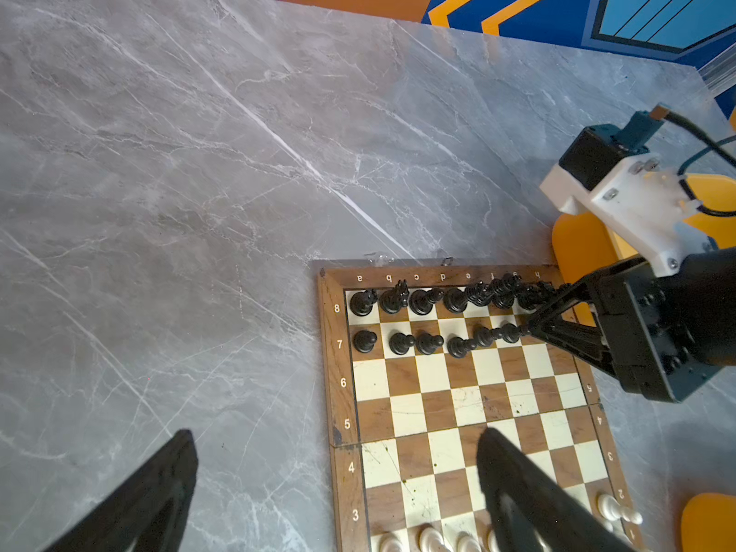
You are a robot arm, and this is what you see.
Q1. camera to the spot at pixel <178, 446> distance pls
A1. It's 0.081 metres away.

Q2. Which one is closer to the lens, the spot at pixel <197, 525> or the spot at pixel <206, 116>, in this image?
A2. The spot at pixel <197, 525> is in front.

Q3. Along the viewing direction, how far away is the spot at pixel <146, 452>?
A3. Approximately 0.186 metres.

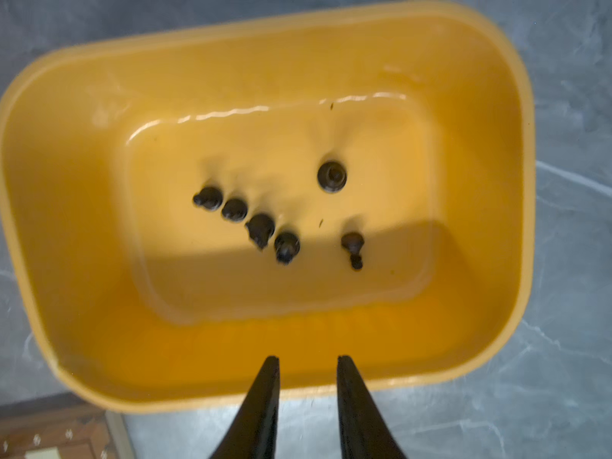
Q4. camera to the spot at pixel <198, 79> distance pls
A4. It's 0.132 metres away.

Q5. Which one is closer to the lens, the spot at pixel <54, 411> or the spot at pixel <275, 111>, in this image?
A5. The spot at pixel <275, 111> is in front.

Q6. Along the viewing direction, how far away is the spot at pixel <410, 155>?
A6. Approximately 0.171 metres.

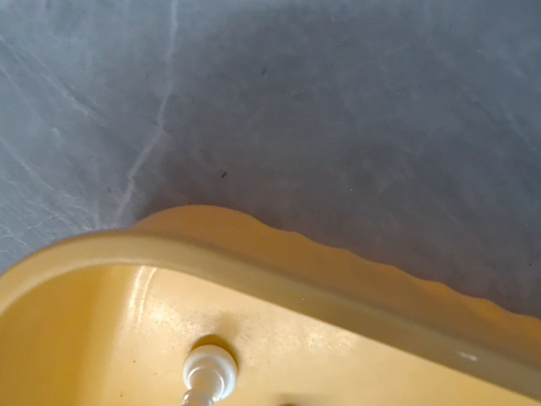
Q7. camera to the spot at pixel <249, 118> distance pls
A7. It's 0.142 metres away.

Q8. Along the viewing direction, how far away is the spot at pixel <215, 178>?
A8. Approximately 0.147 metres.

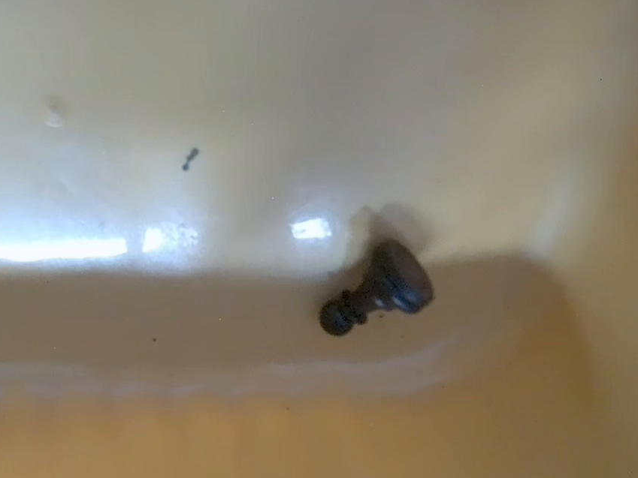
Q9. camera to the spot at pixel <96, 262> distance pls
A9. It's 0.108 metres away.

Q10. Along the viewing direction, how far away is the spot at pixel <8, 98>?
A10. Approximately 0.085 metres.

